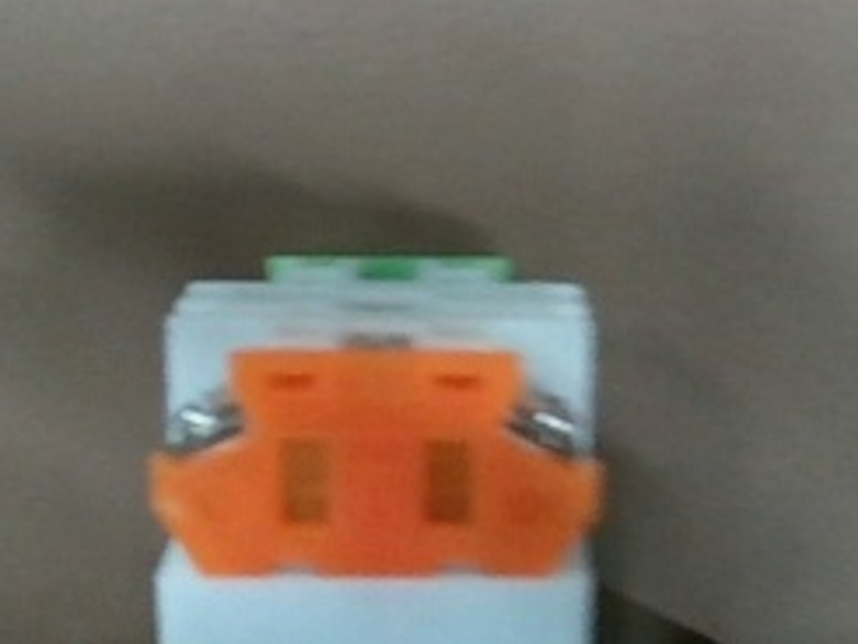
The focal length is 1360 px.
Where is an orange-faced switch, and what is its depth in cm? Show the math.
Pixel: (372, 463)
Endpoints: (155, 462), (590, 462)
Apparent span = 590 - 155 = 435 px
Physical span ≈ 3.8 cm
Distance from the camera = focal length × physical span / apparent span = 1360 × 3.8 / 435 = 11.9 cm
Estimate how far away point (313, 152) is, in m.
0.137
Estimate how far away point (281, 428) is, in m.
0.115
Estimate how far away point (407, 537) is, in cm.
11.9
